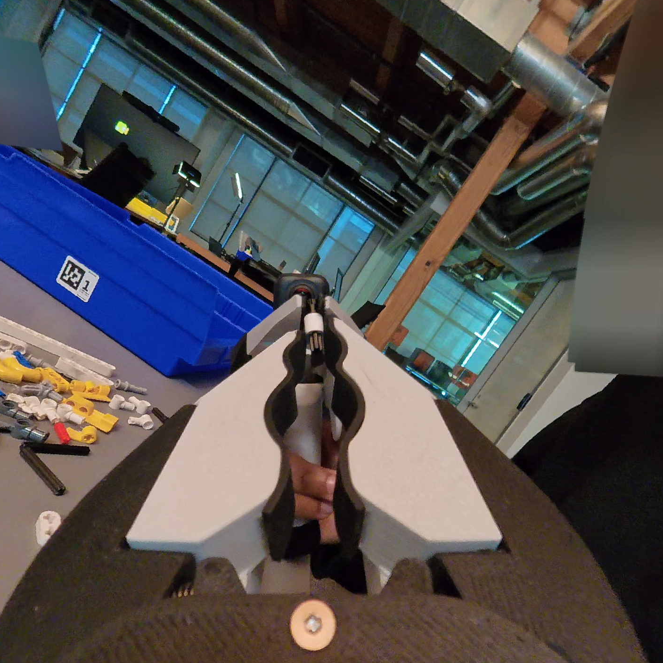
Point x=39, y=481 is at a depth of 0.163 metres.
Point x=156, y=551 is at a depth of 0.059 metres.
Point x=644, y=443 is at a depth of 0.239 metres.
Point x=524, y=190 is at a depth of 3.095 metres.
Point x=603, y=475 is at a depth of 0.244 metres.
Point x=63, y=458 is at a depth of 0.184 metres.
